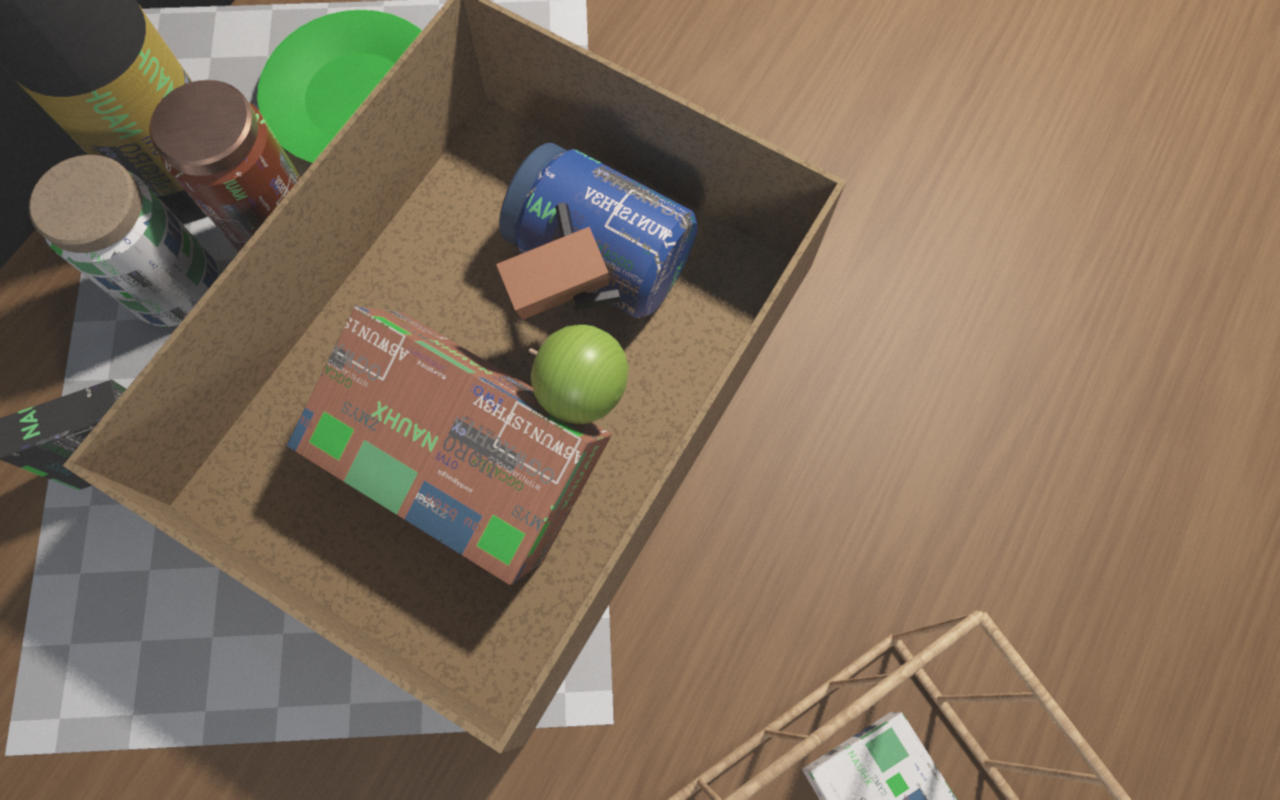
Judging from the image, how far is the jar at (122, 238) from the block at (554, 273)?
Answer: roughly 27 centimetres
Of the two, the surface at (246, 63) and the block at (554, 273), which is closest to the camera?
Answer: the block at (554, 273)
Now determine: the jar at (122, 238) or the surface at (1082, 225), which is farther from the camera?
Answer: the surface at (1082, 225)
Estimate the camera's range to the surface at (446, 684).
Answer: roughly 60 centimetres
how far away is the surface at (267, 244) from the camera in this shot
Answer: roughly 58 centimetres
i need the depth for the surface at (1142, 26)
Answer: roughly 78 centimetres
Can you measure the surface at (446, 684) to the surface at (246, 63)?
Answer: roughly 53 centimetres
